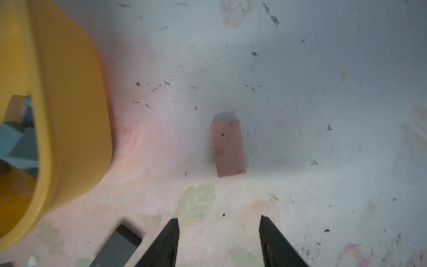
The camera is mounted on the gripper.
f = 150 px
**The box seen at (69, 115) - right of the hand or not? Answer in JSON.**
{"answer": false}

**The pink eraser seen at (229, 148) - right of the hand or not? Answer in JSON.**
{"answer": true}

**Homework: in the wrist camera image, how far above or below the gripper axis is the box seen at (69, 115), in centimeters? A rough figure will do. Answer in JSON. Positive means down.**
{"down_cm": -6}

